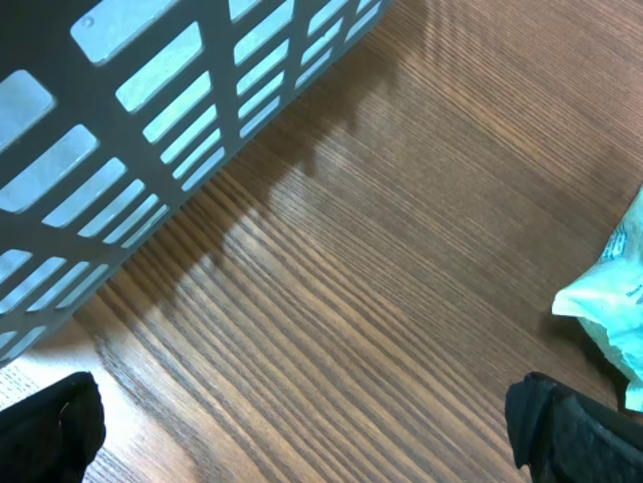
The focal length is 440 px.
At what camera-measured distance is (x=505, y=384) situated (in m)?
0.237

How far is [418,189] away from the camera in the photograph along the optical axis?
0.256 metres

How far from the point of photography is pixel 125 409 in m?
0.224

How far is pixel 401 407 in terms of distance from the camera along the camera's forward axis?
0.231 m

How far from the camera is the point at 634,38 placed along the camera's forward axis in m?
0.284

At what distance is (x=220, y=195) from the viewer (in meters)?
0.249

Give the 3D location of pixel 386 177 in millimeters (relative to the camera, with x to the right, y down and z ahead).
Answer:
(38, -37, 256)

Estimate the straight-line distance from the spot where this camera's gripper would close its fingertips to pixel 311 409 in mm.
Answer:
145

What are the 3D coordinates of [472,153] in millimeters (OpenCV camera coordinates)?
(90, -53, 262)

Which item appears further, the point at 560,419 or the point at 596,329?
the point at 596,329

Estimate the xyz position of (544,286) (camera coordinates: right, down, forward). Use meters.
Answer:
(0.126, 0.025, 0.248)

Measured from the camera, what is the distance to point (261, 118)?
0.208 meters

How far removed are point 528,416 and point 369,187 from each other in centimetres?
17.5

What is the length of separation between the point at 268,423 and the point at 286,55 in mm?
177

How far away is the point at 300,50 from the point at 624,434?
161 millimetres

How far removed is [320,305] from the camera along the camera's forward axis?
24.0 centimetres

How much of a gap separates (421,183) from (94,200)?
0.589 ft

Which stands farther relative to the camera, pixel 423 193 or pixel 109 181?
pixel 423 193

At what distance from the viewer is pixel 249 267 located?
241 millimetres

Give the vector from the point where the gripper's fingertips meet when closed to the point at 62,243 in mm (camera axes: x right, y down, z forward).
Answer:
(-81, -33, 44)

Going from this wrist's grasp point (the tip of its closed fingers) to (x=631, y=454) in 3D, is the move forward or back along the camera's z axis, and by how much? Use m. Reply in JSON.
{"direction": "back", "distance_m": 0.031}

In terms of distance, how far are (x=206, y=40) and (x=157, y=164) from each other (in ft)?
0.170

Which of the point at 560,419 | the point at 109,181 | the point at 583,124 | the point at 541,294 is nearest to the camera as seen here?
the point at 560,419

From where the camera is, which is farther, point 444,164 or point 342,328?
point 444,164

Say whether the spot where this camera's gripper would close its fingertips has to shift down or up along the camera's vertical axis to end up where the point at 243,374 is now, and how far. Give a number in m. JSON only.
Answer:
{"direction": "down", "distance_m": 0.037}

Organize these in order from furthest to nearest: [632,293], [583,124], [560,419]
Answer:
[583,124]
[632,293]
[560,419]

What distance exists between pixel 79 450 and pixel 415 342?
0.601 ft
